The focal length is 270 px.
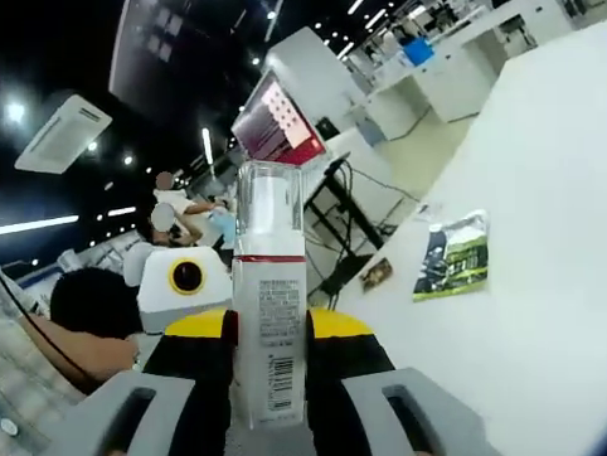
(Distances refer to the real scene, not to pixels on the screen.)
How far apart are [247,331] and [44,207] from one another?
14.510 ft

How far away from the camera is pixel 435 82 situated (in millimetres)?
2270

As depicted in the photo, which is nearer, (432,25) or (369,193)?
(369,193)

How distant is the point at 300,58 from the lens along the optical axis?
402.1 cm

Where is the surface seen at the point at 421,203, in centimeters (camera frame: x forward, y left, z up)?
(52.9, -25.2, 4.5)

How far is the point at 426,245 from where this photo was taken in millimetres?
421

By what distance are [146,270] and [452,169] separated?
60.2 centimetres

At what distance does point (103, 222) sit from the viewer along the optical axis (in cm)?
398.0

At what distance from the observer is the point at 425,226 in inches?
18.30

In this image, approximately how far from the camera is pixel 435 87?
2326mm

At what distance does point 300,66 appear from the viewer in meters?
4.053

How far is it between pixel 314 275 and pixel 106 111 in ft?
8.539

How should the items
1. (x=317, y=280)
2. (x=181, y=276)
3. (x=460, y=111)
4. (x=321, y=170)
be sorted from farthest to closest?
(x=460, y=111) → (x=317, y=280) → (x=321, y=170) → (x=181, y=276)

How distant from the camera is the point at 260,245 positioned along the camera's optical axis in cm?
10.2

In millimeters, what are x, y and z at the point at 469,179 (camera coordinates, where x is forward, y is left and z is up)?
(453, -335, 84)

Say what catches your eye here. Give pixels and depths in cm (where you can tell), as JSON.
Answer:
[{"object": "white bottle", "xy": [268, 313], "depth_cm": 10.0}, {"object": "white table", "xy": [569, 224]}]

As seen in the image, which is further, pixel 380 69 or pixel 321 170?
pixel 380 69

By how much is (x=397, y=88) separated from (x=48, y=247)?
619.8 centimetres
